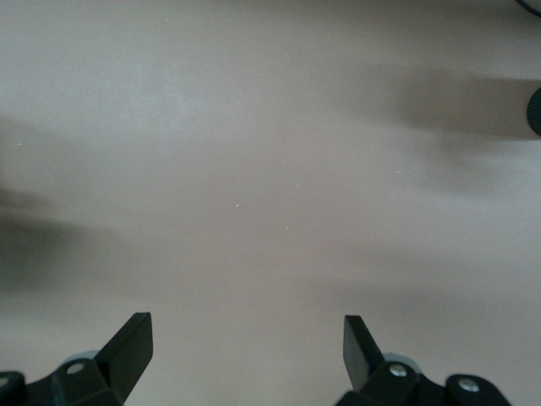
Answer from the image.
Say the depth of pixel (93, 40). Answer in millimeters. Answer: 550 mm
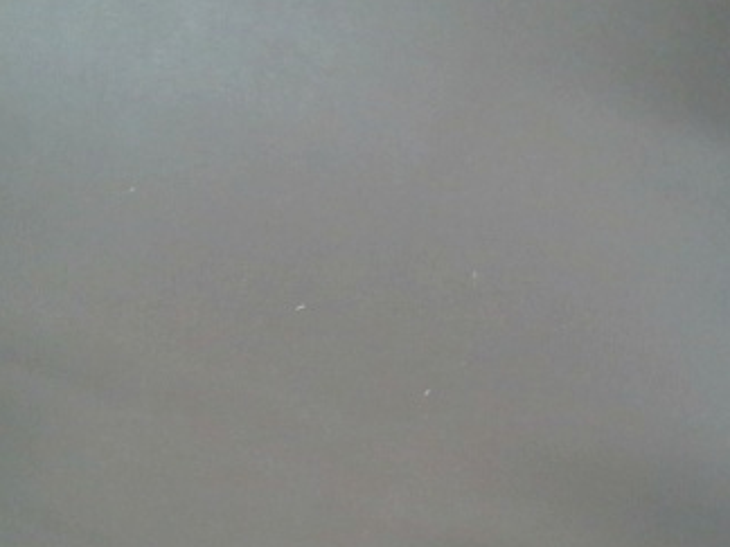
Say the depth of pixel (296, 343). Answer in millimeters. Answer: 558 mm
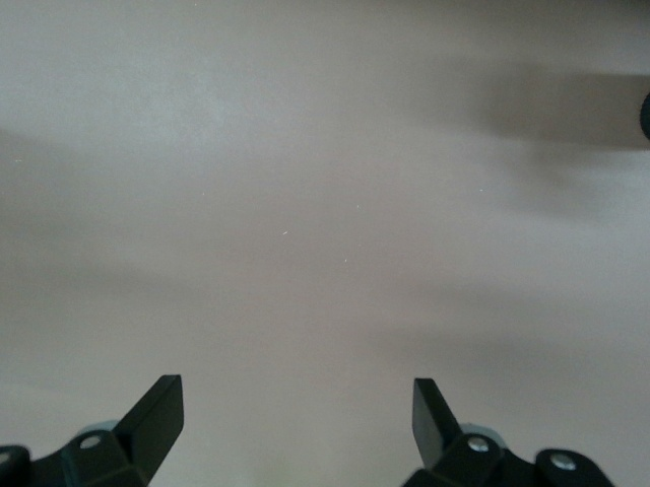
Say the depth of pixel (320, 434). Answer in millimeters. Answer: 628 mm
